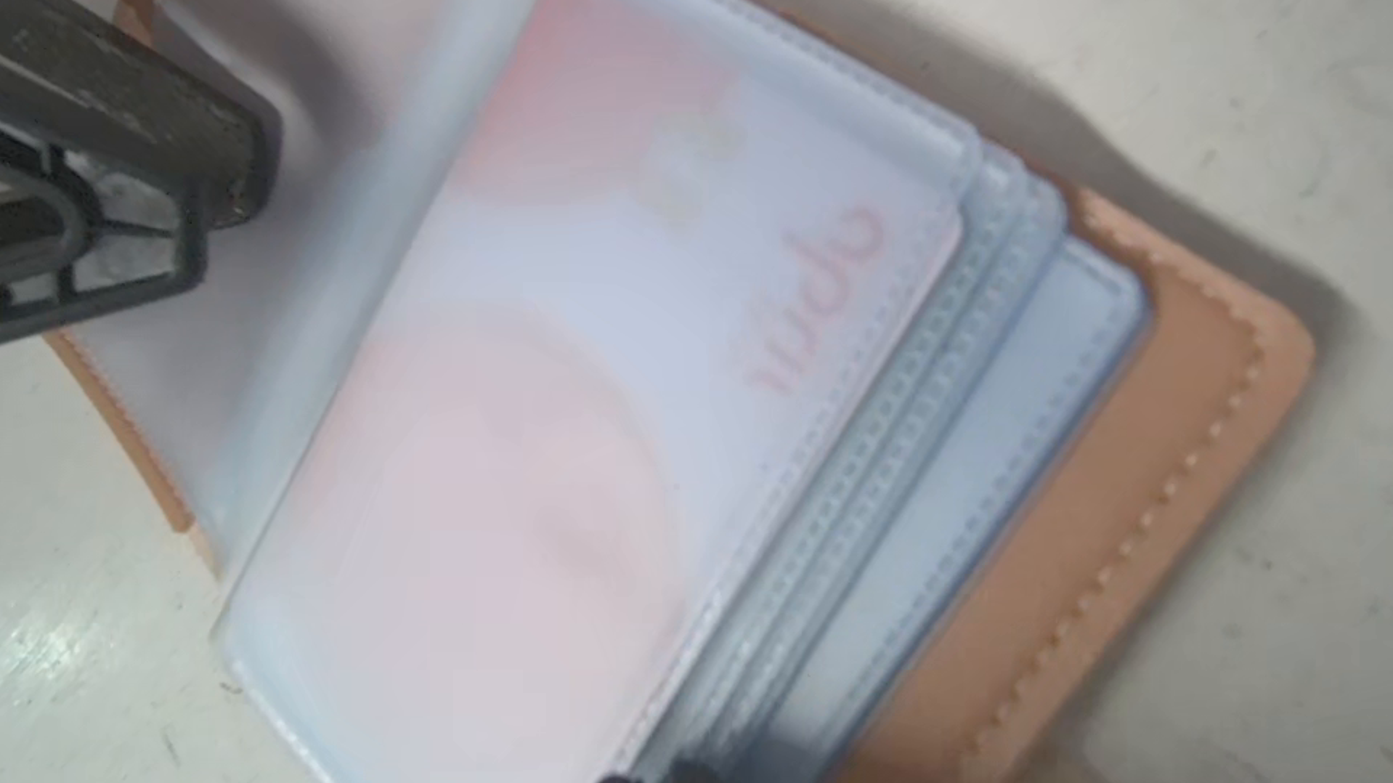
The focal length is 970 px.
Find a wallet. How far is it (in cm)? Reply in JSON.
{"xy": [673, 417], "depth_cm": 9.8}
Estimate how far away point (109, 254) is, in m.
0.128
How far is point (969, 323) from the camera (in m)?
0.088
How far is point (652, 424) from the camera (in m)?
0.099
